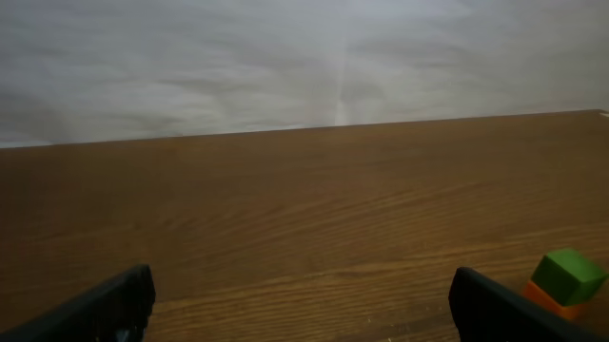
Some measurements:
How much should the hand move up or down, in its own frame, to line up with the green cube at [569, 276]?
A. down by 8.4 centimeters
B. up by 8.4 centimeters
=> A
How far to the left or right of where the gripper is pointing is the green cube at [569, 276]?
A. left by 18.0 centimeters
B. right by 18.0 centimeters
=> B
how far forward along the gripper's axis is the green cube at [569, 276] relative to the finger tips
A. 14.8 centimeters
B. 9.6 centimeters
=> B
